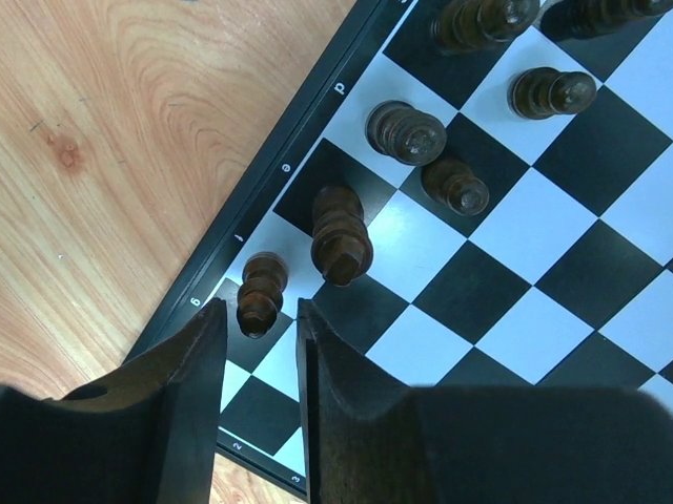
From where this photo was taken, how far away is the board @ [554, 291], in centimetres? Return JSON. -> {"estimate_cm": 16.6}
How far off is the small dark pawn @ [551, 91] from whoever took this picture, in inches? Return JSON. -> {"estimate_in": 4.8}
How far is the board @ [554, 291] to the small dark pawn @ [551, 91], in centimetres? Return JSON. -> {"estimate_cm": 7.8}
